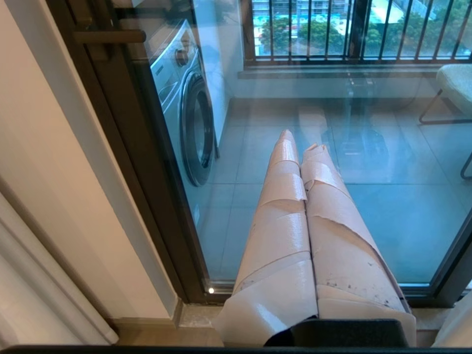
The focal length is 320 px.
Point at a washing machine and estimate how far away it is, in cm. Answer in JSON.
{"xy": [176, 67], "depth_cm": 65.8}
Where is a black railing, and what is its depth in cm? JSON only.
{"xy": [360, 31], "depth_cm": 59.9}
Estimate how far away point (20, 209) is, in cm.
73.9
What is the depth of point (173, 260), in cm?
103.7
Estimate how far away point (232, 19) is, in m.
0.596
